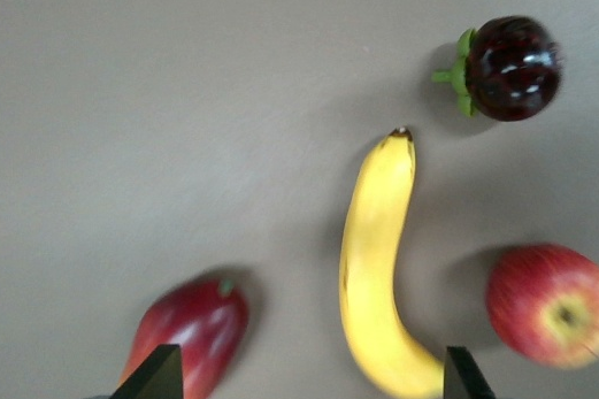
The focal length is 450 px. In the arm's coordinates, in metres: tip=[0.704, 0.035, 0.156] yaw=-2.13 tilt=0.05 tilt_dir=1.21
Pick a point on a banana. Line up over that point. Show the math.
Banana: at (378, 266)
Going straight down, the gripper lands at: (337, 264)
Error right in the picture ≈ 0.028 m
Error up in the picture ≈ 0.008 m
Picture right, in the arm's axes = (cos(yaw), sin(yaw)) = (cos(-2.13), sin(-2.13)) = (-0.531, -0.848)
Picture up, in the arm's axes = (-sin(yaw), cos(yaw)) = (0.848, -0.531)
Move = error right · picture right + error up · picture up = 0.028 · (-0.531, -0.848) + 0.008 · (0.848, -0.531) = (-0.008, -0.028) m
New position = tip + move = (0.704, 0.035) + (-0.008, -0.028) = (0.696, 0.007) m
Distance to move = √((-0.008)² + (-0.028)²) = 0.029 m
Lined up already (within 0.02 m)? 0.029 ≥ 0.02, so no
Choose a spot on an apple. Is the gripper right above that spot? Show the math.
Apple: at (552, 302)
Going straight down, the gripper lands at: (337, 264)
Error right in the picture ≈ 0.127 m
Error up in the picture ≈ -0.009 m
Picture right, in the arm's axes = (cos(yaw), sin(yaw)) = (cos(-2.13), sin(-2.13)) = (-0.531, -0.848)
Picture up, in the arm's axes = (-sin(yaw), cos(yaw)) = (0.848, -0.531)
Move = error right · picture right + error up · picture up = 0.127 · (-0.531, -0.848) + (-0.009) · (0.848, -0.531) = (-0.075, -0.103) m
New position = tip + move = (0.704, 0.035) + (-0.075, -0.103) = (0.629, -0.068) m
Distance to move = √((-0.075)² + (-0.103)²) = 0.127 m
Lined up (within 0.02 m)? 0.127 ≥ 0.02, so no
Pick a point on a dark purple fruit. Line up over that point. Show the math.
Dark purple fruit: at (512, 66)
Going straight down, the gripper lands at: (337, 264)
Error right in the picture ≈ 0.104 m
Error up in the picture ≈ 0.125 m
Picture right, in the arm's axes = (cos(yaw), sin(yaw)) = (cos(-2.13), sin(-2.13)) = (-0.531, -0.848)
Picture up, in the arm's axes = (-sin(yaw), cos(yaw)) = (0.848, -0.531)
Move = error right · picture right + error up · picture up = 0.104 · (-0.531, -0.848) + 0.125 · (0.848, -0.531) = (0.051, -0.155) m
New position = tip + move = (0.704, 0.035) + (0.051, -0.155) = (0.755, -0.120) m
Distance to move = √(0.051² + (-0.155)²) = 0.163 m
Lined up already (within 0.02 m)? 0.163 ≥ 0.02, so no
